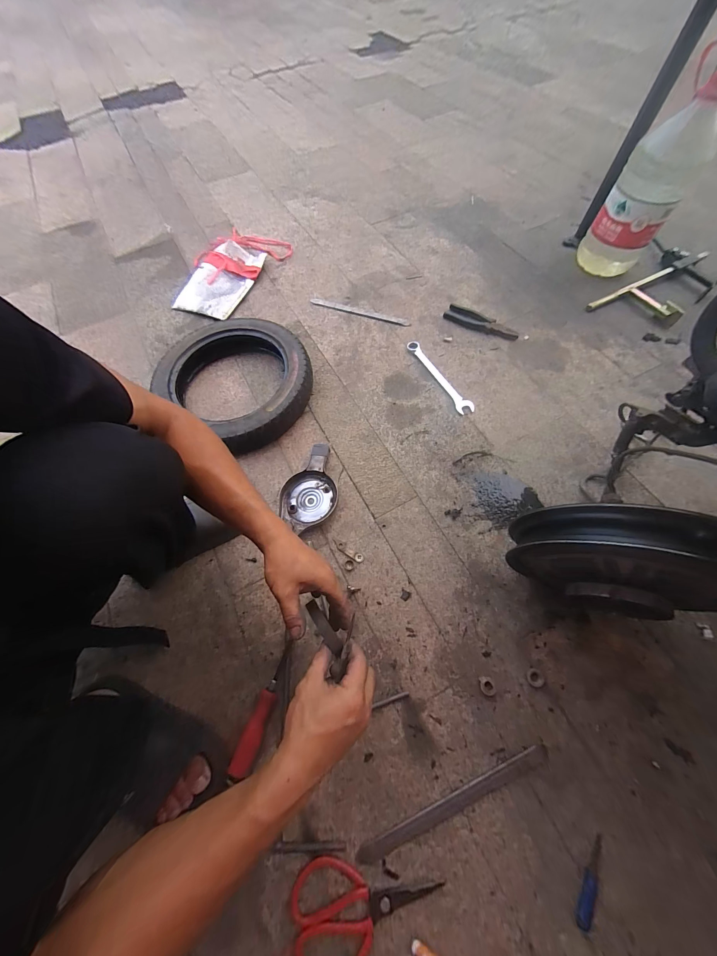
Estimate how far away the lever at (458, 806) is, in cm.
42.6
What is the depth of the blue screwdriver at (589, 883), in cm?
38.3
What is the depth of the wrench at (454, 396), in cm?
73.5
